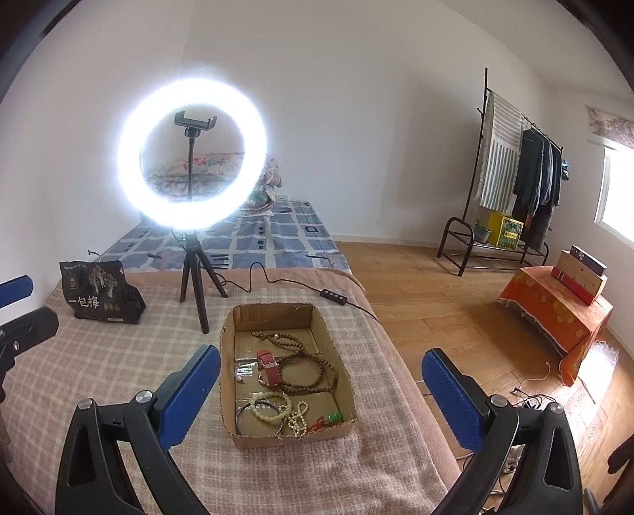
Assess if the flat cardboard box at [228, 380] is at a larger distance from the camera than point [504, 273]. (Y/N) N.
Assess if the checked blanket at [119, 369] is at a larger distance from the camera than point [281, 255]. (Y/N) N.
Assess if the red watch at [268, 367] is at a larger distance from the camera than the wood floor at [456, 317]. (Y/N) N.
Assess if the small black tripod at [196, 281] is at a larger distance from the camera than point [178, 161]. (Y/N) N.
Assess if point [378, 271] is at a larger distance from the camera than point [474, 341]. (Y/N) Y.
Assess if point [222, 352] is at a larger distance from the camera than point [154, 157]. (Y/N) N.
